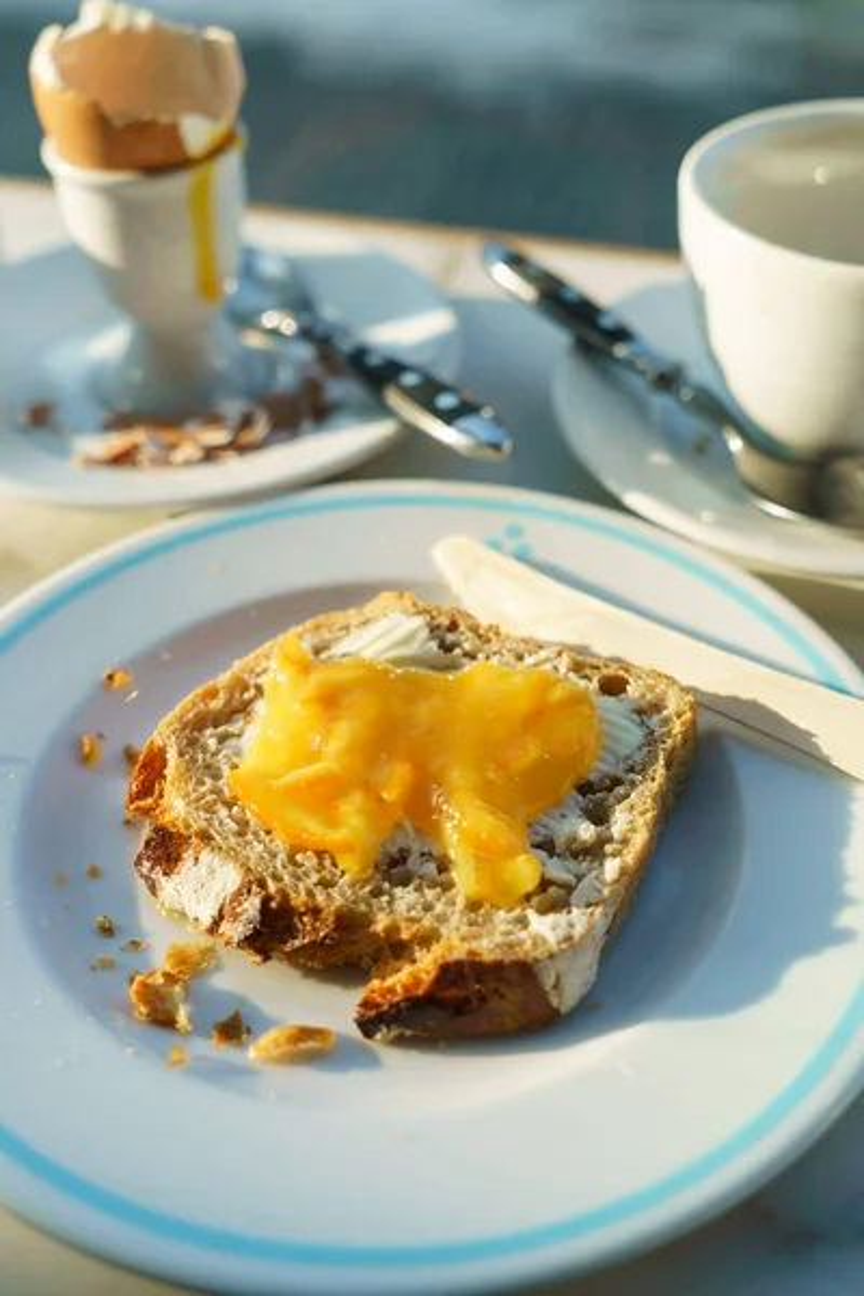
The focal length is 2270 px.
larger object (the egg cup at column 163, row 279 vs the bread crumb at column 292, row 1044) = The egg cup
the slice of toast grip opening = 10 centimetres
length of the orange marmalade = 7 centimetres
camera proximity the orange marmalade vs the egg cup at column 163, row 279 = The orange marmalade
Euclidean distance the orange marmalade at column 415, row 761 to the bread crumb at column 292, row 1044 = 6 centimetres
